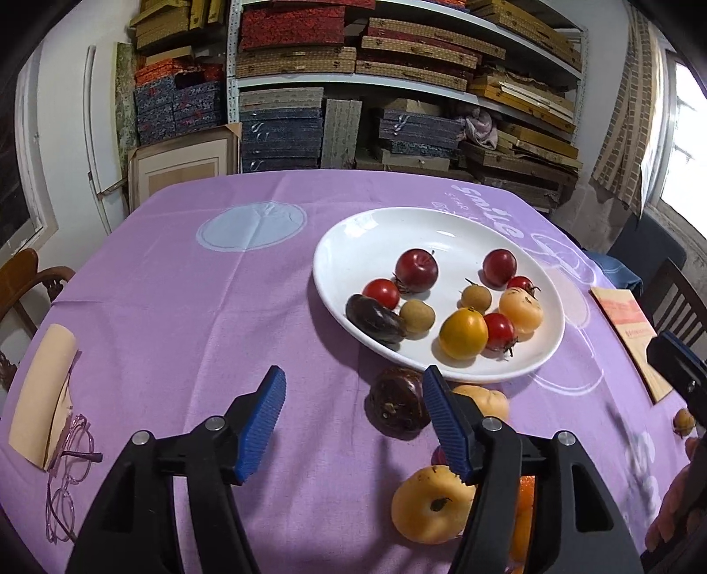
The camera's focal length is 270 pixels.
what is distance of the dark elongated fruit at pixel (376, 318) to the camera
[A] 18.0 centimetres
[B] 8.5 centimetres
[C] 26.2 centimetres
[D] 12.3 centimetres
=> A
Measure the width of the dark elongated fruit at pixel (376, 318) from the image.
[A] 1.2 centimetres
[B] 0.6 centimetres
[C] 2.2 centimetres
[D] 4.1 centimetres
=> C
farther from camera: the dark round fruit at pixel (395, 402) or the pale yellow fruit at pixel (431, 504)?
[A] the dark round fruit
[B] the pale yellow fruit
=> A
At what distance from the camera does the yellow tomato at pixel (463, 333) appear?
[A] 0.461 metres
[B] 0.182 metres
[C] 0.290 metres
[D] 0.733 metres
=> B
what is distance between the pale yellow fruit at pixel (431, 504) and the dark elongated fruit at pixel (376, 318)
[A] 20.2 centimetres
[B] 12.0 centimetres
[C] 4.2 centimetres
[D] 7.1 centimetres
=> B
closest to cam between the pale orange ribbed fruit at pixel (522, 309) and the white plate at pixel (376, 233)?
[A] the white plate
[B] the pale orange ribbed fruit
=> B
